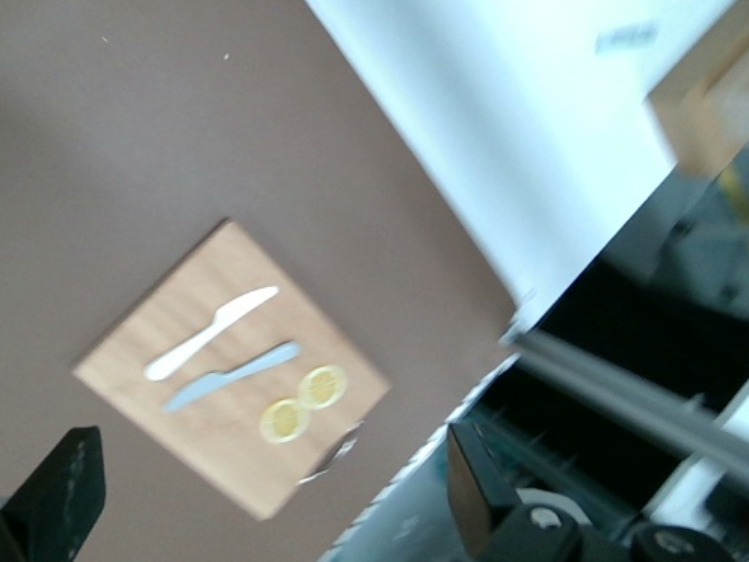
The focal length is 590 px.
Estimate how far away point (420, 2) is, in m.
0.720
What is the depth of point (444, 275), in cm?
81.0
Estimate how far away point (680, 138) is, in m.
0.903
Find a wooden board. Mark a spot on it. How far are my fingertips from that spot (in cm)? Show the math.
Where the fingertips would meet: pixel (274, 434), depth ≈ 16.4 cm
Wooden board: pixel (213, 434), depth ≈ 70.1 cm
Ahead = object depth − fingertip depth = 70.1 − 16.4 = 53.7 cm
Right of the fingertips ≈ -10.9 cm
Down from the fingertips ≈ 19.6 cm
Distance = √(ahead² + right² + down²) = √(53.7² + (-10.9)² + 19.6²) = 58.2 cm
